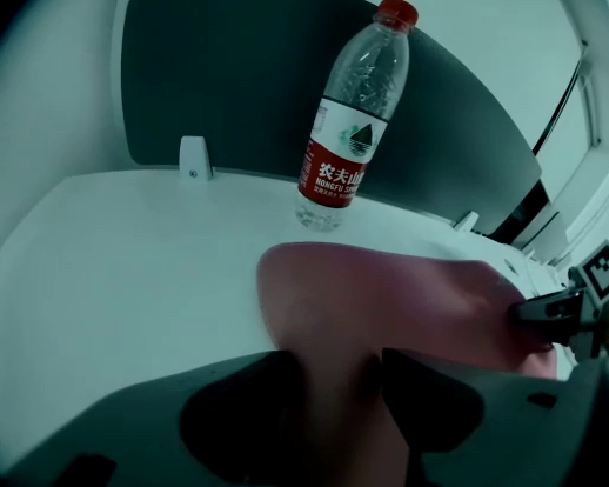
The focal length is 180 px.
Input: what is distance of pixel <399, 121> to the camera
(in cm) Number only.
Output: 19.0
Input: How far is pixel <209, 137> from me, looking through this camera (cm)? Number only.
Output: 20.1
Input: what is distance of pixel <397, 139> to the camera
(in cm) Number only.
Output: 20.8
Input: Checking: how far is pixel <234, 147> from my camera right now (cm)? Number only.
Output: 21.5
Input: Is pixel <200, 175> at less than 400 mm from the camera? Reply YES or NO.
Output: YES
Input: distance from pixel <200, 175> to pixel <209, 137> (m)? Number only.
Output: 0.051
